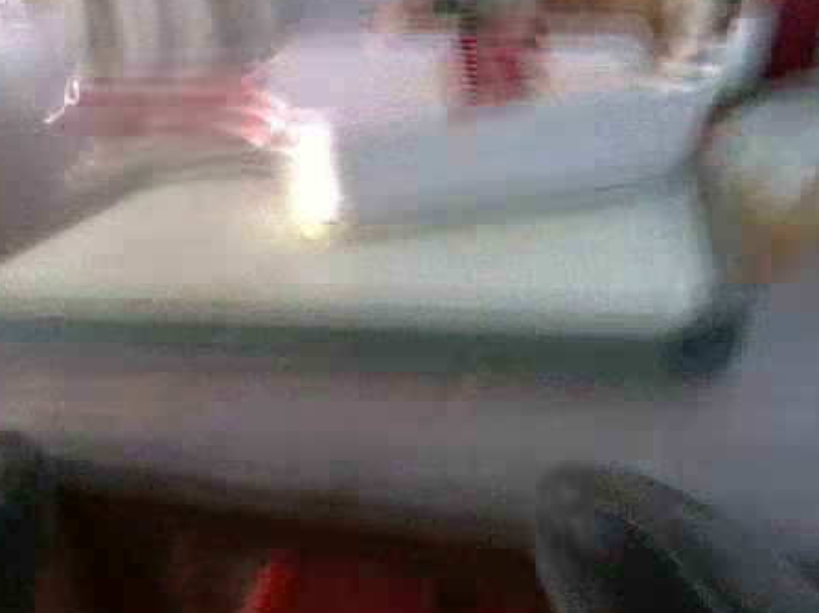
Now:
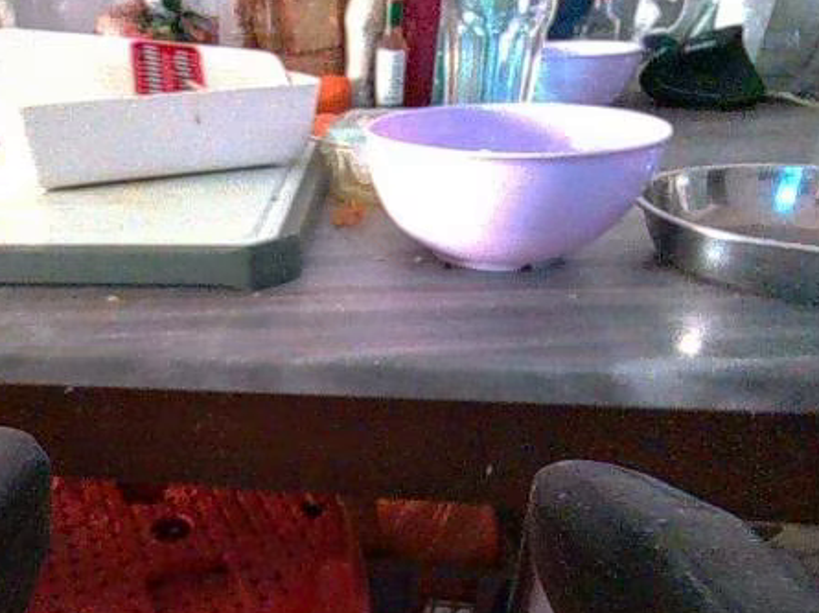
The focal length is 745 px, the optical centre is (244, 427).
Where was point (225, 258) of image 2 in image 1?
[653, 341]
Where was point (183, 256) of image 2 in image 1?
[585, 336]
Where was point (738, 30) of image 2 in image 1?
out of view
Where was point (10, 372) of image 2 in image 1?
[357, 503]
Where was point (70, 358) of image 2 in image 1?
[449, 493]
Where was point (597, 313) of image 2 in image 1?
out of view
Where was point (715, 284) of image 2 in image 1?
out of view
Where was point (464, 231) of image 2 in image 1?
out of view
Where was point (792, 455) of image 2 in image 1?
out of view
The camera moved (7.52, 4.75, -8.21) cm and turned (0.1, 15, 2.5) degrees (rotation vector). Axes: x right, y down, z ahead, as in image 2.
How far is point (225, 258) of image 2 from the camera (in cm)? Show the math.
Same point in image 1: (653, 341)
Lens distortion: small
Without the rotation = (653, 341) rotated by (-0.1, -15, -2.5) degrees = (423, 339)
Shift in x = 423 - 225 = 198 px
Pixels from centre = 423 - 244 = 179 px
Depth = (focal length · move right - pixels from centre · move ahead) / shift = (745 · 7.52 - 179 · (-8.21)) / 198 = (5602.4 - (-1469.59)) / 198 = 7071.99 / 198 = 35.7 cm
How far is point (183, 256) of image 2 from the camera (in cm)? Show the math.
Same point in image 1: (585, 336)
Lens distortion: small
Without the rotation = (585, 336) rotated by (-0.1, -15, -2.5) degrees = (366, 335)
Shift in x = 366 - 183 = 183 px
Pixels from centre = 366 - 244 = 122 px
Depth = (focal length · move right - pixels from centre · move ahead) / shift = (745 · 7.52 - 122 · (-8.21)) / 183 = (5602.4 - (-1001.62)) / 183 = 6604.02 / 183 = 36.1 cm
